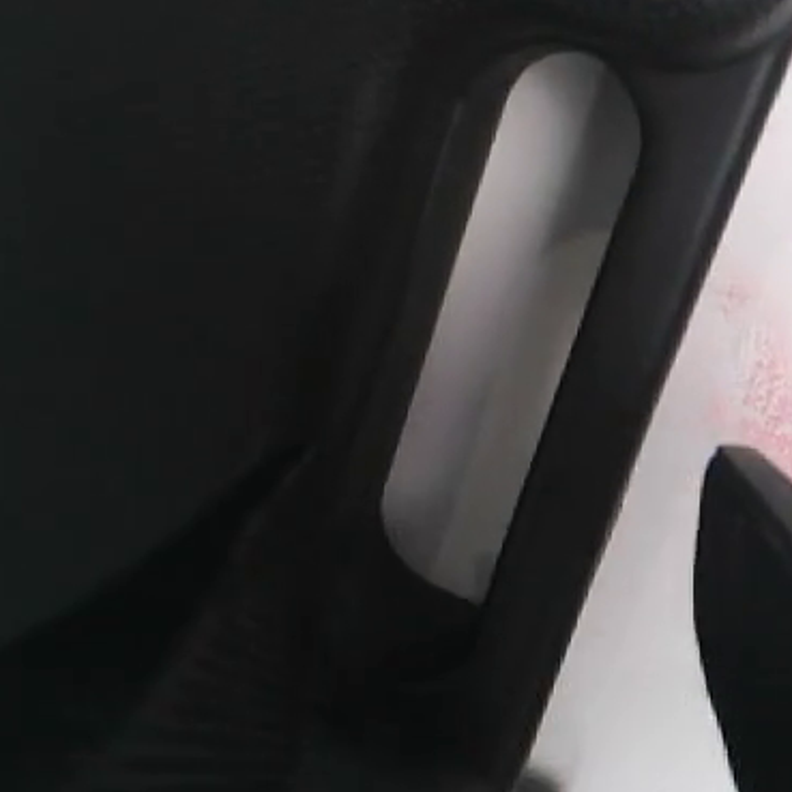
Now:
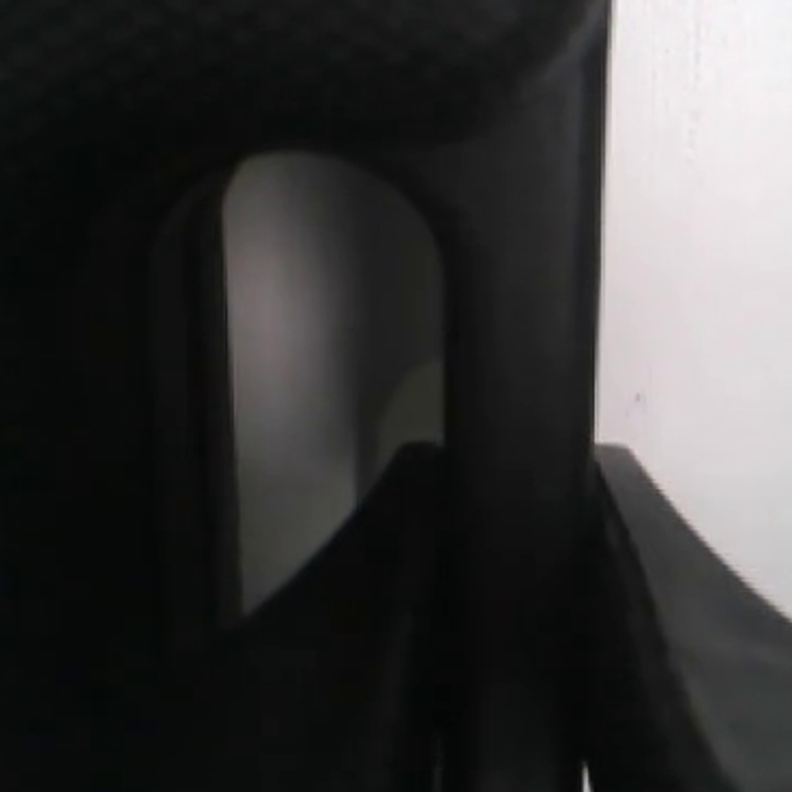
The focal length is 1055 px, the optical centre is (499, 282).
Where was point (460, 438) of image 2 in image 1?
moved
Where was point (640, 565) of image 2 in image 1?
on the gripper
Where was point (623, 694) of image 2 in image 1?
on the gripper
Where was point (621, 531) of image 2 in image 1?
on the gripper
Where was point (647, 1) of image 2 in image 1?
out of view
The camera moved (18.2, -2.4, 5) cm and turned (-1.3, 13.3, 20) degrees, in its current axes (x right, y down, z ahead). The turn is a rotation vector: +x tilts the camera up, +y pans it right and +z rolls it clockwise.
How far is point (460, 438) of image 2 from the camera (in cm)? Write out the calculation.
Same point in image 1: it moved, so can't triangulate
Estimated depth ≈ 8.6 cm
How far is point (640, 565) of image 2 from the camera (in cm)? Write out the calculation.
Same point in image 1: it moves with the camera, so can't triangulate
Estimated depth ≈ 8.7 cm
